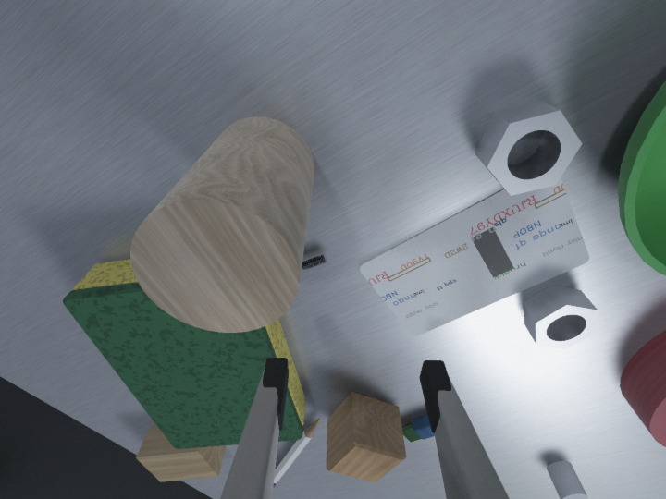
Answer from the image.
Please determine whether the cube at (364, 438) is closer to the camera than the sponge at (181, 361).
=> No
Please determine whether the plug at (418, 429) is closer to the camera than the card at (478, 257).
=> No
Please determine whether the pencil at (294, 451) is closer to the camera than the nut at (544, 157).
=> No
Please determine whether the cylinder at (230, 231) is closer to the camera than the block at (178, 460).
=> Yes
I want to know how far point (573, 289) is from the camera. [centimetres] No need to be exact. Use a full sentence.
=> Relative to the camera, point (573, 289) sits at a depth of 17 cm.
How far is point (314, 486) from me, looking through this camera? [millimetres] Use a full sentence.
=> The distance from the camera to point (314, 486) is 281 mm.
